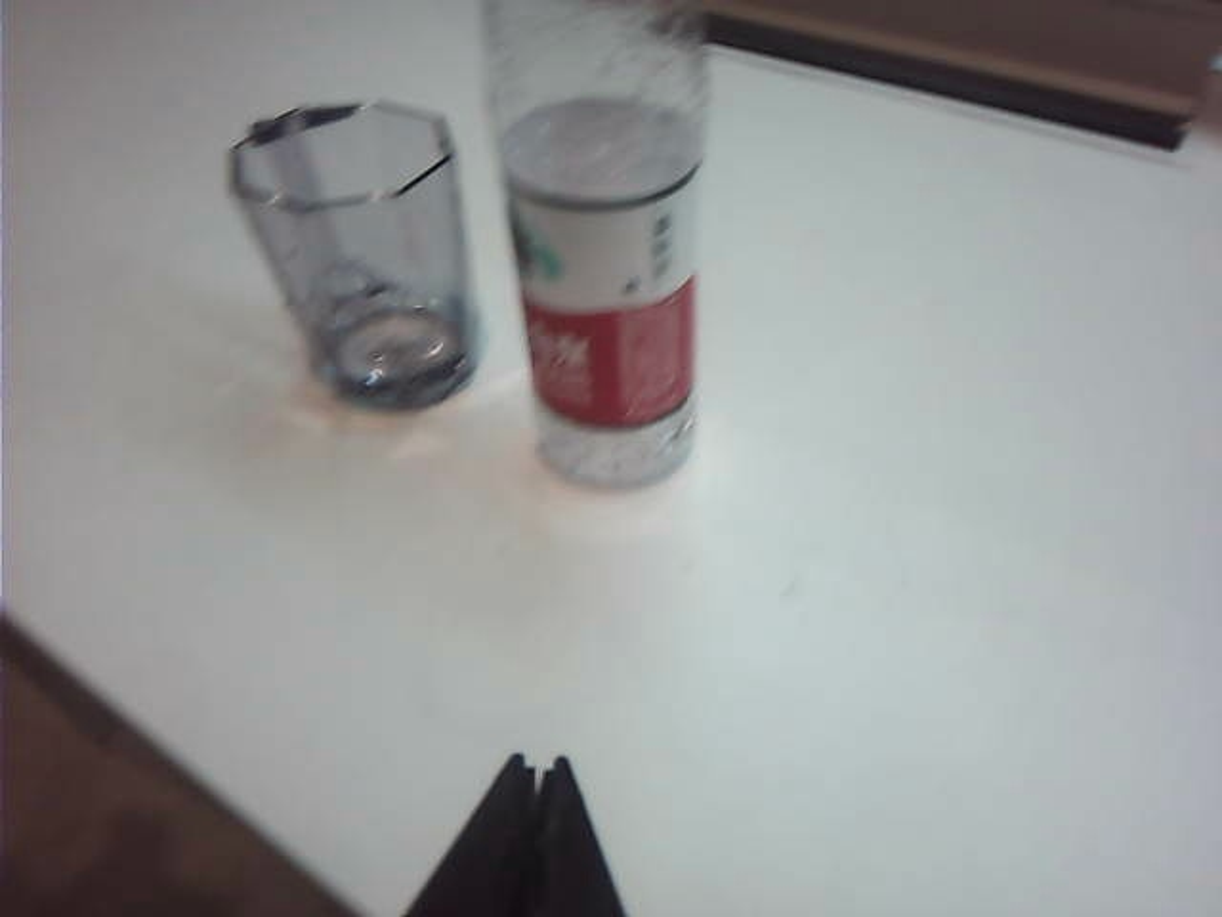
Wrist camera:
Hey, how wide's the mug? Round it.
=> ~7 cm
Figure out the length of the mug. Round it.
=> ~12 cm
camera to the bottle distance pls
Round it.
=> ~26 cm
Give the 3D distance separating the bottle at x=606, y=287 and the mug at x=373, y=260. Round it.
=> ~10 cm
